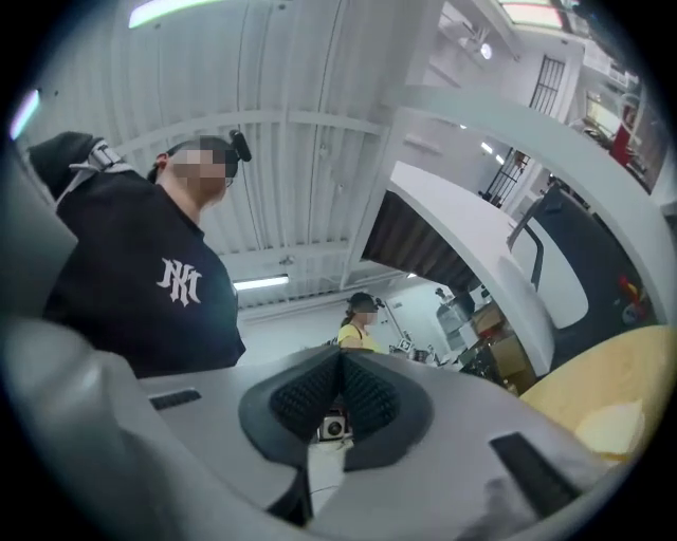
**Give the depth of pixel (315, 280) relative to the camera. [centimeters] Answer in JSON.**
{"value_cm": 324.4}

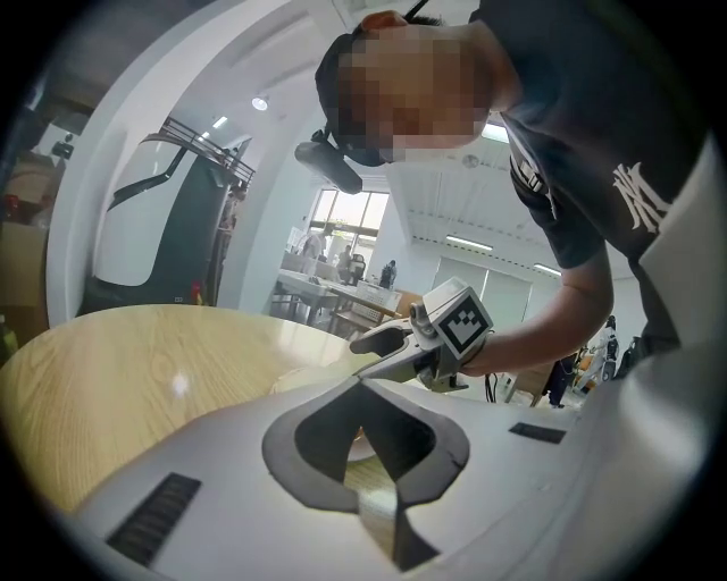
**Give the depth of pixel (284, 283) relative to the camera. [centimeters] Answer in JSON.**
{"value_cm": 89.9}

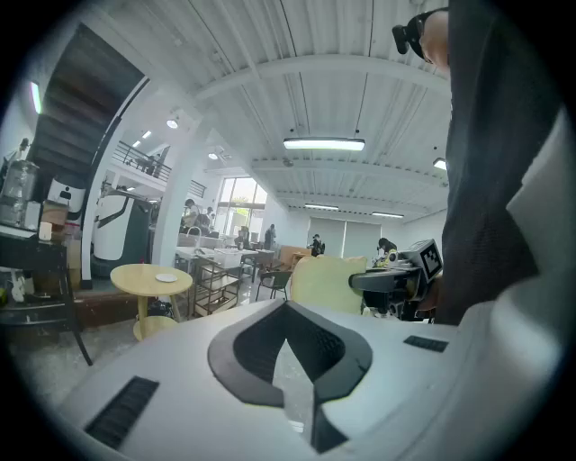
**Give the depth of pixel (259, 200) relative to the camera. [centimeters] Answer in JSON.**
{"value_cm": 472.9}

